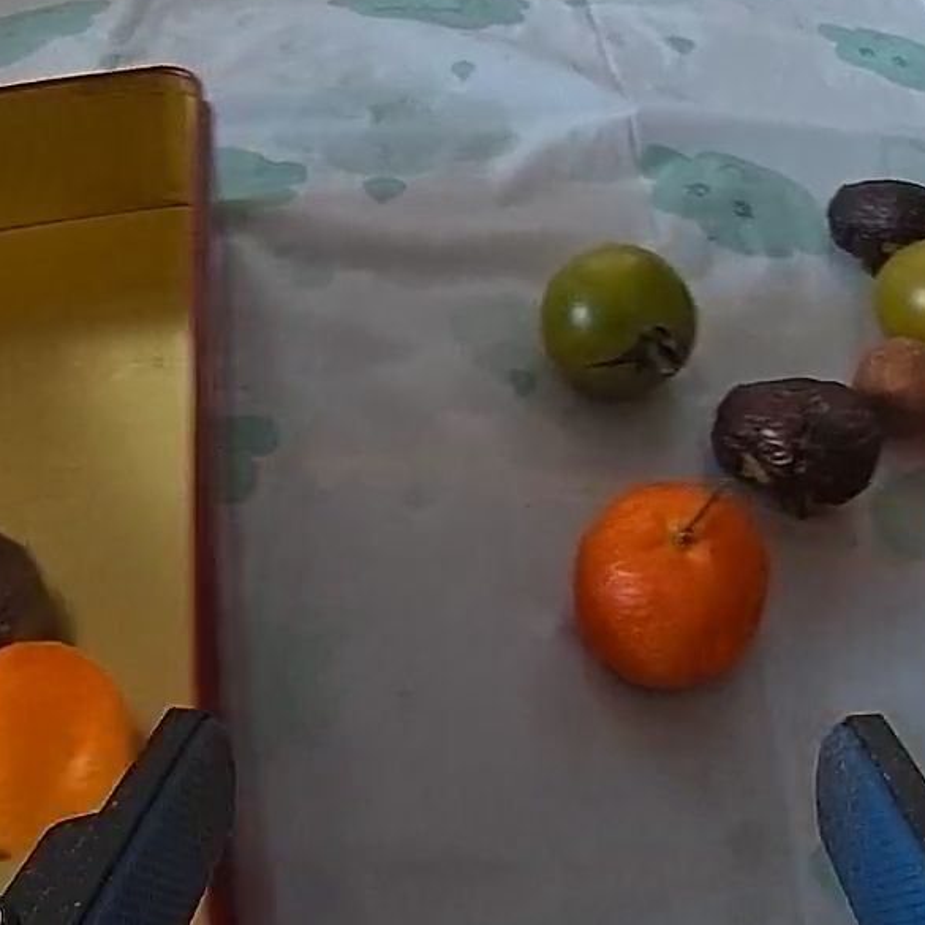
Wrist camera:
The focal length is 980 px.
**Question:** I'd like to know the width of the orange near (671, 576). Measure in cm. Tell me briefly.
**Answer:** Looks like 3.7 cm.

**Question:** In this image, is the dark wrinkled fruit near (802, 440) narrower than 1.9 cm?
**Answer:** no

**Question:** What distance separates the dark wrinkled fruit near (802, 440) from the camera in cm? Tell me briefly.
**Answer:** Around 20.0 cm.

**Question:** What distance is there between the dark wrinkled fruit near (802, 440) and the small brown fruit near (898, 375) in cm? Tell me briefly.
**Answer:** Best guess: 4.4 cm.

